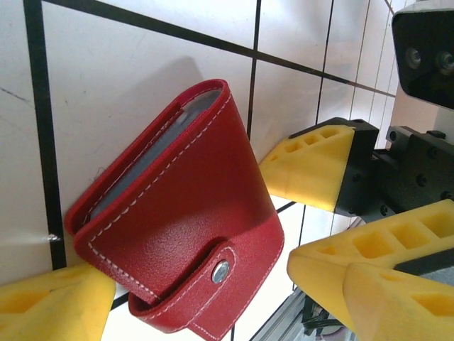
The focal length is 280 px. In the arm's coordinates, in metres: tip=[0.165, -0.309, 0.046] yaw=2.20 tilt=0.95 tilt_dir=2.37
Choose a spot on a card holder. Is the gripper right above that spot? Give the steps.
Card holder: at (177, 219)
Where the gripper would land: (192, 256)
Offset right in the image ≈ -0.005 m
Offset up in the image ≈ 0.017 m
Image right, in the arm's axes = (cos(yaw), sin(yaw)) = (cos(2.20), sin(2.20)) = (-0.589, 0.808)
Image up, in the arm's axes = (-sin(yaw), cos(yaw)) = (-0.808, -0.589)
Move = offset right * image right + offset up * image up = -0.005 * (-0.589, 0.808) + 0.017 * (-0.808, -0.589) = (-0.011, -0.014) m
Goal = tip + move = (0.165, -0.309) + (-0.011, -0.014) = (0.154, -0.323) m
Distance to move = sqrt((-0.011)^2 + (-0.014)^2) = 0.018 m
Lined up (within 0.02 m)? 0.018 < 0.02, so yes
